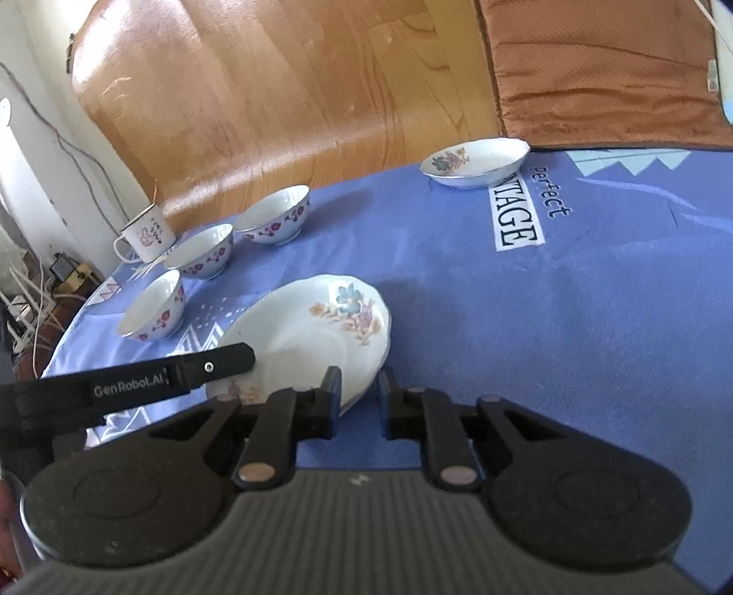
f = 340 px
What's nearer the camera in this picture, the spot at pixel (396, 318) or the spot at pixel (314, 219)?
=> the spot at pixel (396, 318)
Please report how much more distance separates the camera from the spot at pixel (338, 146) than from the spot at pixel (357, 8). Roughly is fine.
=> 15 centimetres
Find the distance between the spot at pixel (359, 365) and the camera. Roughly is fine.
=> 17 centimetres
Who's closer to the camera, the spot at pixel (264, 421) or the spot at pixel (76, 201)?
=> the spot at pixel (264, 421)
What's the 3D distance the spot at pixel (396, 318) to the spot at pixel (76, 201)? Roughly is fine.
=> 85 centimetres
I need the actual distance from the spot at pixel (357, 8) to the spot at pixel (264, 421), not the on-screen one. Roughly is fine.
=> 47 centimetres
